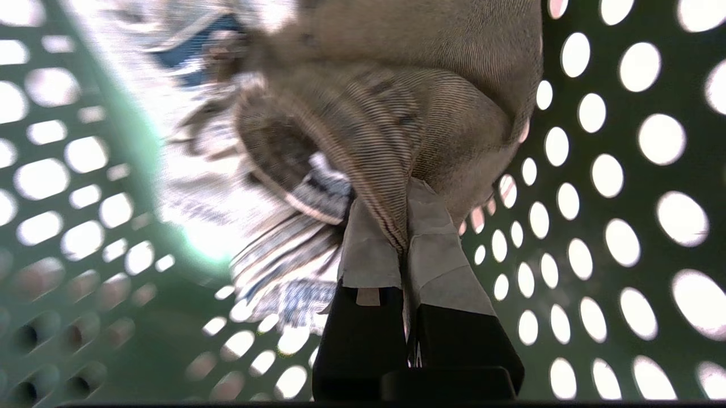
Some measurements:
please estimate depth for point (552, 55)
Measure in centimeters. approx. 15.2 cm
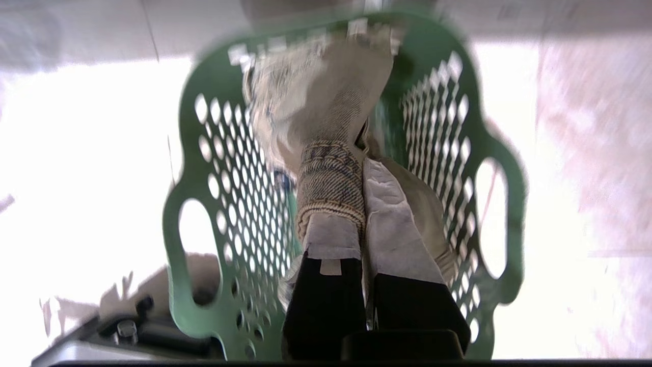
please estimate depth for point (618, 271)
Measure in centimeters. approx. 59.5 cm
